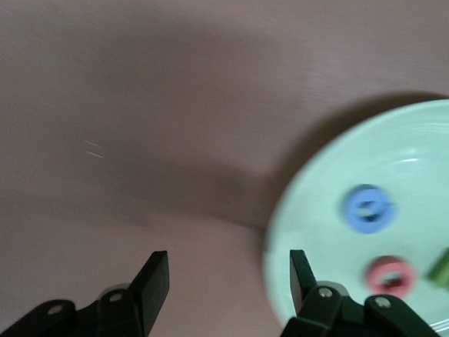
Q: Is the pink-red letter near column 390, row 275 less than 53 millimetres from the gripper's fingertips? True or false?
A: false
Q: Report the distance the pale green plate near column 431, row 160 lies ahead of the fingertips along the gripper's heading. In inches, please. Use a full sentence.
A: In the pointing direction, the distance still to close between the jaws and the pale green plate near column 431, row 160 is 1.0 inches.
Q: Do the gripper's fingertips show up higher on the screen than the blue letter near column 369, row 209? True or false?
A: False.
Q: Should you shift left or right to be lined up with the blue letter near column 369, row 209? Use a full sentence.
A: Relative to the gripper, the blue letter near column 369, row 209 is on the right.
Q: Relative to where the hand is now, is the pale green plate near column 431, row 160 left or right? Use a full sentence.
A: Measured against the claw, the pale green plate near column 431, row 160 lies right.
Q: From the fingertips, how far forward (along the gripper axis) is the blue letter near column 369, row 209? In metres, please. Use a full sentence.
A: The remaining forward travel before the fingers are even with the blue letter near column 369, row 209 is 0.029 metres.
